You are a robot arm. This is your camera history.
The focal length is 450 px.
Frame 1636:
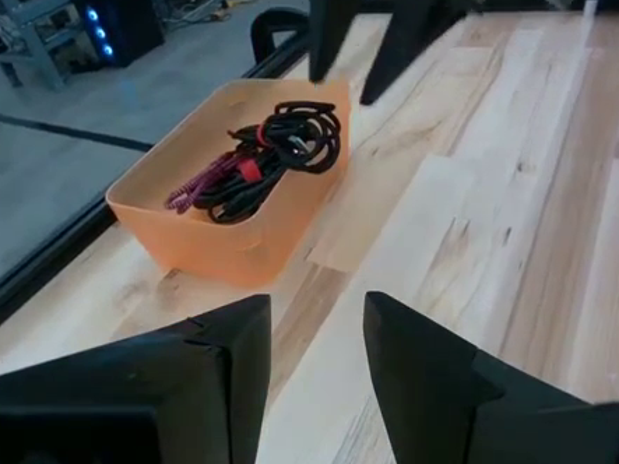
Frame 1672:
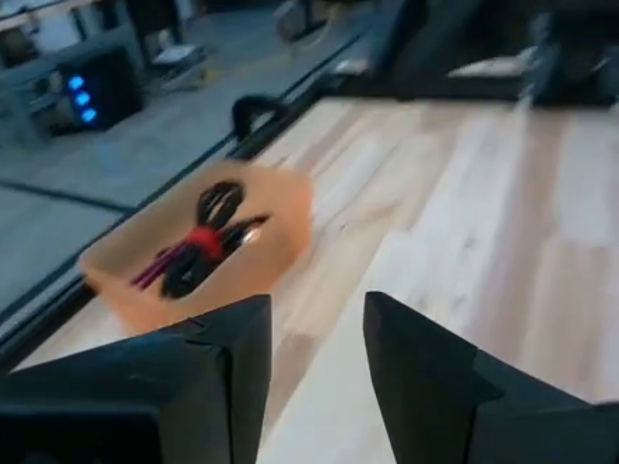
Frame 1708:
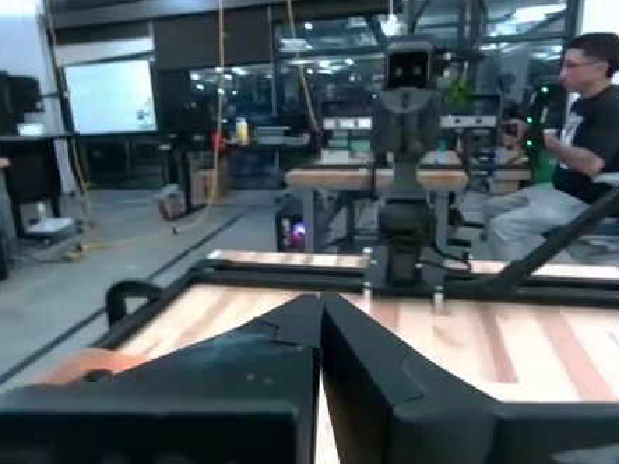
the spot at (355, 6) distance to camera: 462.9 cm.
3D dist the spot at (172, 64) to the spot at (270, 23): 114.9 cm.
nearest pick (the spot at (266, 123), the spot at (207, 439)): The spot at (207, 439).
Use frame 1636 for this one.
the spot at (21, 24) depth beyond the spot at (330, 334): 260.4 cm.
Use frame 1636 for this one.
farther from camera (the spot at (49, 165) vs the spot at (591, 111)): The spot at (49, 165).
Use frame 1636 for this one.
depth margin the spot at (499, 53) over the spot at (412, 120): 7.1 cm.
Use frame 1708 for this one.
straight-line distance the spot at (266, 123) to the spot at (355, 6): 147.5 cm.
